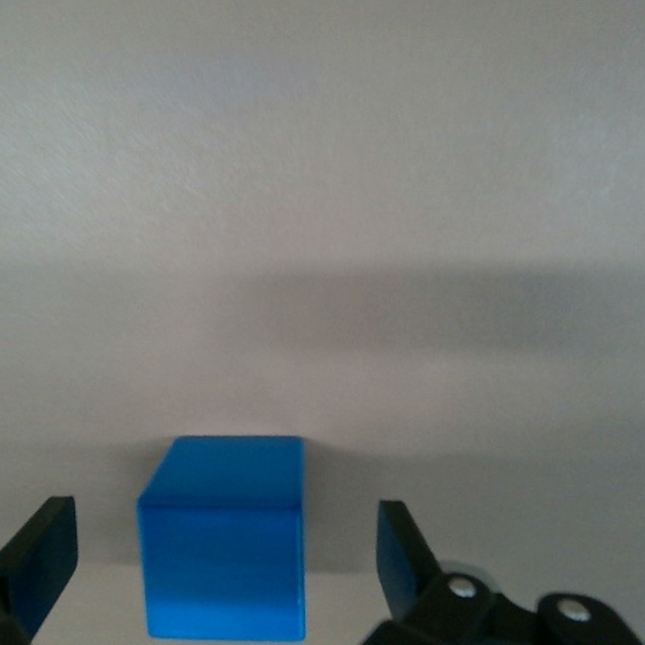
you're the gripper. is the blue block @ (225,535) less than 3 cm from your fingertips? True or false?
True.
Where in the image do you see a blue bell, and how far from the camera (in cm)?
This image doesn't seem to have a blue bell in it.
